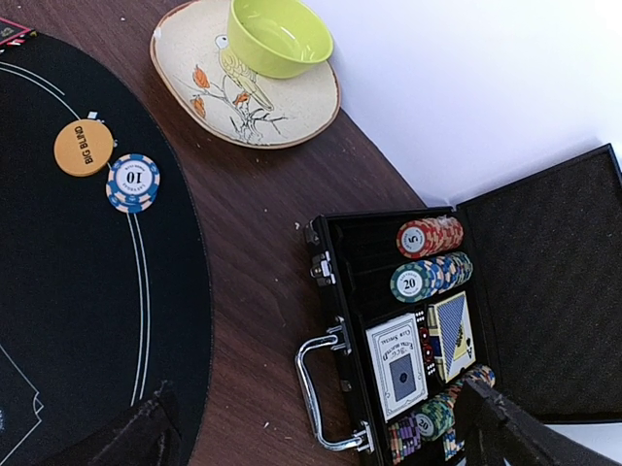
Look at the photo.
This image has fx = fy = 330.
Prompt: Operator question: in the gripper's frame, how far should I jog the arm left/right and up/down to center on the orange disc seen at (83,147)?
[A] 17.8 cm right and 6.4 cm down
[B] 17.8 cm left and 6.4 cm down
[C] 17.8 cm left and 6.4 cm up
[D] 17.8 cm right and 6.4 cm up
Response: [C]

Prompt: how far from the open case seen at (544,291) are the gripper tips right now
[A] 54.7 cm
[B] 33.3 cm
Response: [B]

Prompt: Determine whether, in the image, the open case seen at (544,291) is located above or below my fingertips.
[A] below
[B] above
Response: [B]

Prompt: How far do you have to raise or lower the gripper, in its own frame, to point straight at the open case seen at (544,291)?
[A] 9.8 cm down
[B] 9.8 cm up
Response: [A]

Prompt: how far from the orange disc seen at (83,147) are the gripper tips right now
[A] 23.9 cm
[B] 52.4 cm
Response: [A]

